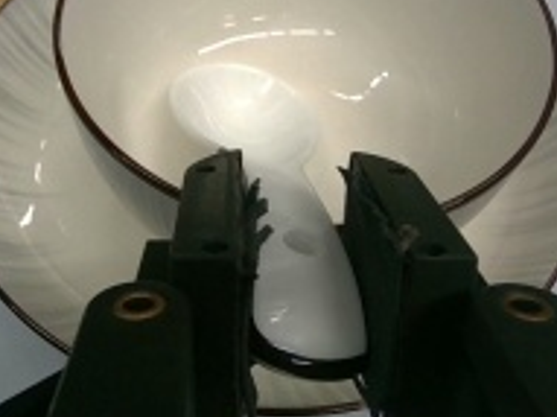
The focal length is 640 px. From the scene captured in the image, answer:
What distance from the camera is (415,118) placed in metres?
0.182

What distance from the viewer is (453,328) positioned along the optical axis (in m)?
0.079

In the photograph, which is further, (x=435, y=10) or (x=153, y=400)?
(x=435, y=10)

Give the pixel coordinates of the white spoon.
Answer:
(275, 179)

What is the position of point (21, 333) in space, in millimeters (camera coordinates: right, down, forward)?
(-71, 35, 172)

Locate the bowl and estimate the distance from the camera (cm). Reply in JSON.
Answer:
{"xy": [304, 24], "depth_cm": 19.1}

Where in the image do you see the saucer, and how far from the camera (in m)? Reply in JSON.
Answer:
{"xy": [13, 217], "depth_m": 0.168}

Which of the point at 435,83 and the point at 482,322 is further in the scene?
the point at 435,83

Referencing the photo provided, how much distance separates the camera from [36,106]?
0.621 ft

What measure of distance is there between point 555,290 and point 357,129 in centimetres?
7.6

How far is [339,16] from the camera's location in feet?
0.619

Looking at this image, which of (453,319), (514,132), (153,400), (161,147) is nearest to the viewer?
(153,400)

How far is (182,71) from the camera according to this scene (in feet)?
0.585

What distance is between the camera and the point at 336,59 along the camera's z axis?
192mm

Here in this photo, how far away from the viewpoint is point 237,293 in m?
0.077

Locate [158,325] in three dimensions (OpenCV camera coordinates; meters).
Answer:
(-0.013, 0.012, 0.067)

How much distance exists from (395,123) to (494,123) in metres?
0.038

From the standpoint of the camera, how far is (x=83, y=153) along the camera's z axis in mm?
191

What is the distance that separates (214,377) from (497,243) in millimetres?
120

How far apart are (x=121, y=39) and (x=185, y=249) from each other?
0.325 feet
